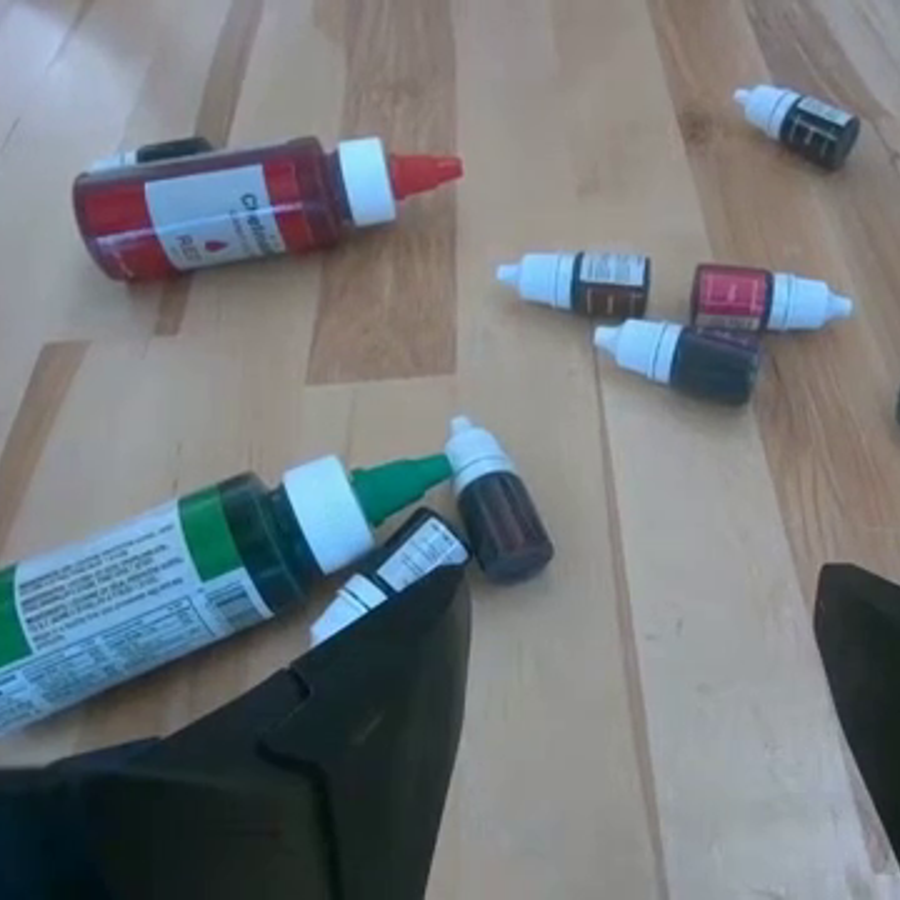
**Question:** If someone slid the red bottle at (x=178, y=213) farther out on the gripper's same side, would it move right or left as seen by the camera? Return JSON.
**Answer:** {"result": "left"}

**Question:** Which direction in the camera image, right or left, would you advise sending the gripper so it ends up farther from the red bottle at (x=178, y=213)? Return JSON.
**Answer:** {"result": "right"}

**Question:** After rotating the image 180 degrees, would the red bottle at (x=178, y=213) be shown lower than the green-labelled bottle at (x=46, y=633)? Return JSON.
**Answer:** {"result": "yes"}

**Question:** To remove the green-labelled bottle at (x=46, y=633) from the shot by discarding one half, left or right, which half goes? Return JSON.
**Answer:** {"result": "left"}

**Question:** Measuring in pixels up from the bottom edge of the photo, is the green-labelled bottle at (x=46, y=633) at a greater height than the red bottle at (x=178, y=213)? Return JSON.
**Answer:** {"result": "no"}

